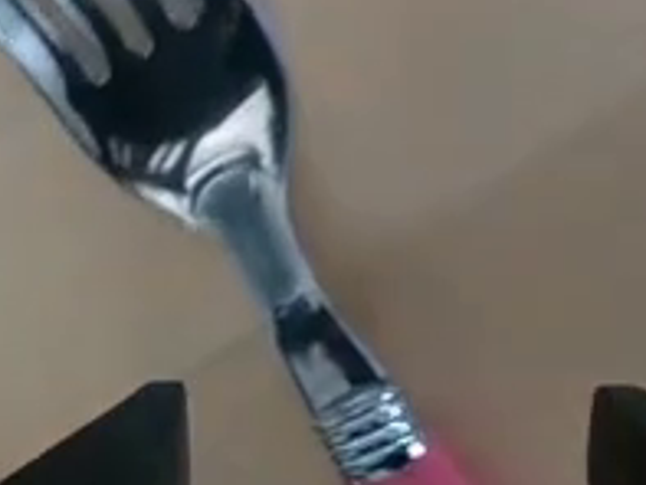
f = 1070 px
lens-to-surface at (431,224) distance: 0.105 meters
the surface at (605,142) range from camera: 0.104 meters
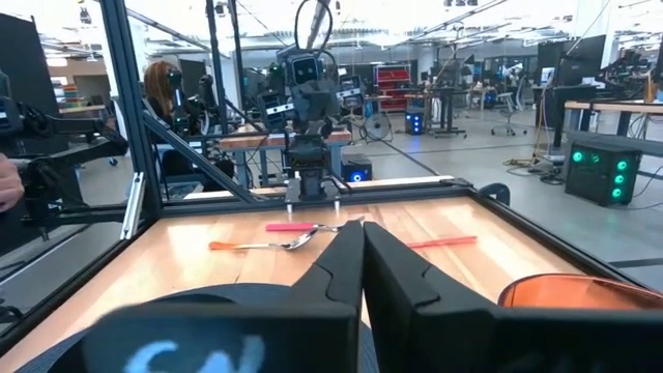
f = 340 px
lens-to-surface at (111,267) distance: 0.539 meters
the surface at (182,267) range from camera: 0.526 meters
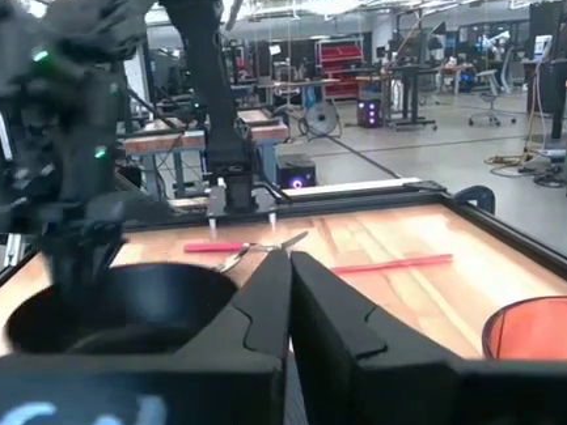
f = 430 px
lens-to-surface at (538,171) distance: 3.635 meters
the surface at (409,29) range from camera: 5.169 meters
